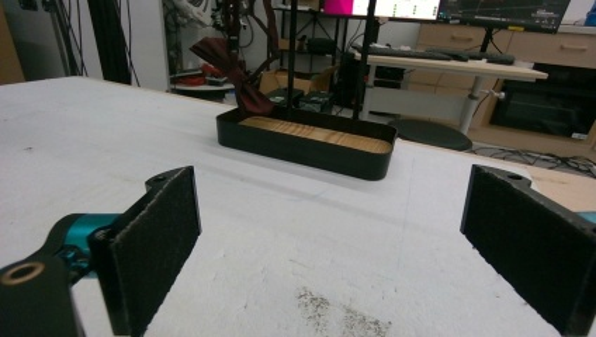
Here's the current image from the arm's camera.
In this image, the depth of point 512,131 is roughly 85.5 inches.
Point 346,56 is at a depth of 99.3 inches.
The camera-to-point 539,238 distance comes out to 2.8 inches.
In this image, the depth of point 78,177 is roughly 10.6 inches.
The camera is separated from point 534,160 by 79.7 inches.
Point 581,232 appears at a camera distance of 2.4 inches.
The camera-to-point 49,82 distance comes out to 22.1 inches.
